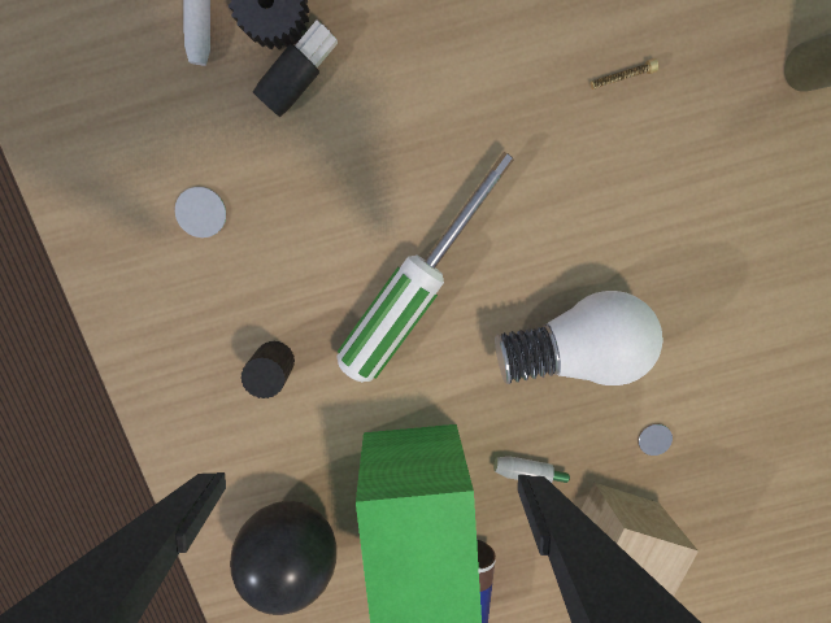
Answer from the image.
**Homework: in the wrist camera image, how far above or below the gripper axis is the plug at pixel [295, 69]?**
Up by 130 millimeters

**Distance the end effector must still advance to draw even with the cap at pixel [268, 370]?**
111 millimeters

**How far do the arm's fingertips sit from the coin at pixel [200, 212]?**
175 millimeters

